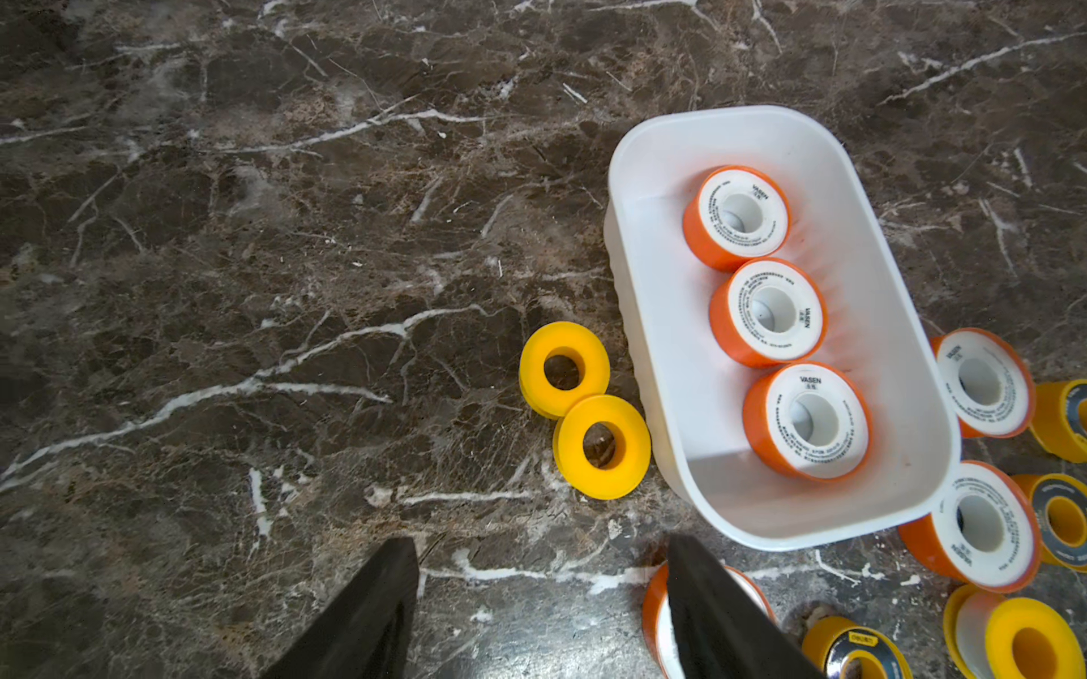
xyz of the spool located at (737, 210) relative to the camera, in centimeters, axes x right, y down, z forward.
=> (15.0, -9.1, 28.8)
